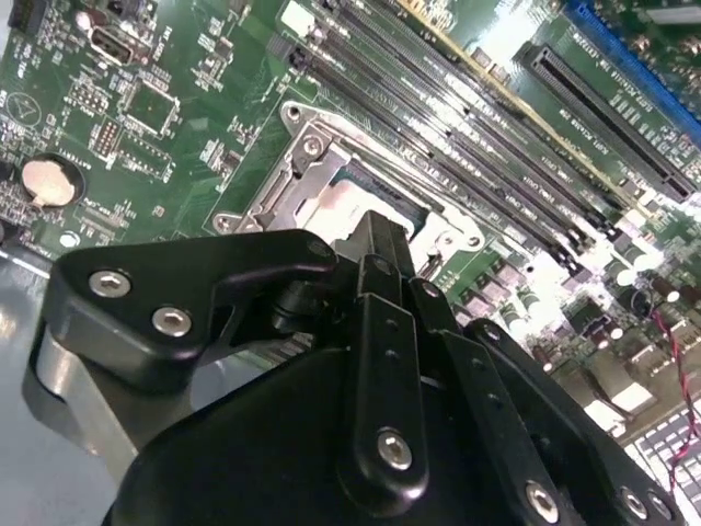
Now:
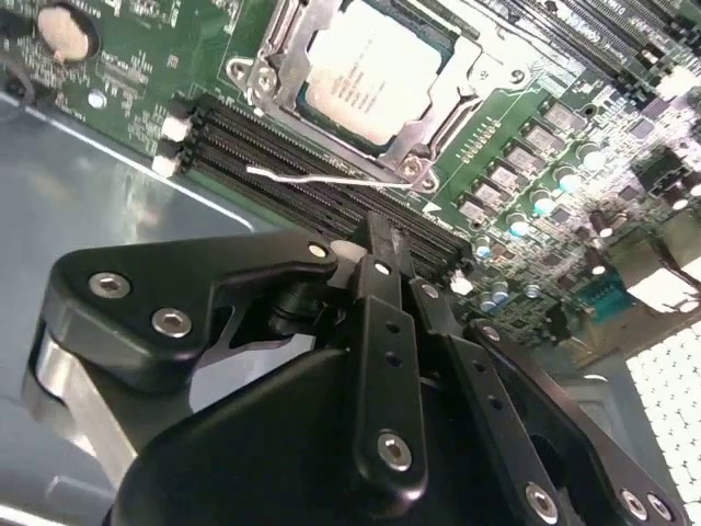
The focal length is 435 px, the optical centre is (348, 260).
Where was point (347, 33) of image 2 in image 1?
[334, 203]
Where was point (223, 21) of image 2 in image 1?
[216, 182]
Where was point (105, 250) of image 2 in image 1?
on the gripper
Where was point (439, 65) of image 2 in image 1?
[413, 232]
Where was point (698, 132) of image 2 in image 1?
[611, 287]
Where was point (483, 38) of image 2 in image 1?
[448, 213]
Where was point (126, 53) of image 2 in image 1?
[110, 201]
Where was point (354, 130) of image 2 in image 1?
hidden
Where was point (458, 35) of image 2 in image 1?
[429, 211]
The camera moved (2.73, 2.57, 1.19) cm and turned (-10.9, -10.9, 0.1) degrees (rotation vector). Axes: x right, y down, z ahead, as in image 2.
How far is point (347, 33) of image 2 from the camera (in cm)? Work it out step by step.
Match in image 1: (334, 203)
Lens distortion: small
Without the rotation = (334, 203) rotated by (10.9, 10.9, -0.1) degrees = (419, 114)
Shift in y = 114 − 33 = 81 px
Pixels from centre = 114 − 260 = -146 px
Depth = (focal length × move down − pixels from centre × move ahead) / shift = (435 × 2.57 − (-146) × 1.19) / 81 = (1117.95 − (-173.74)) / 81 = 1291.69 / 81 = 15.9 cm
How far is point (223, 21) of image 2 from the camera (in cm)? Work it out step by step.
Match in image 1: (216, 182)
Lens distortion: small
Without the rotation = (216, 182) rotated by (10.9, 10.9, -0.1) degrees = (298, 97)
Shift in y = 97 − 21 = 76 px
Pixels from centre = 97 − 260 = -163 px
Depth = (focal length × move down − pixels from centre × move ahead) / shift = (435 × 2.57 − (-163) × 1.19) / 76 = (1117.95 − (-193.97)) / 76 = 1311.92 / 76 = 17.3 cm
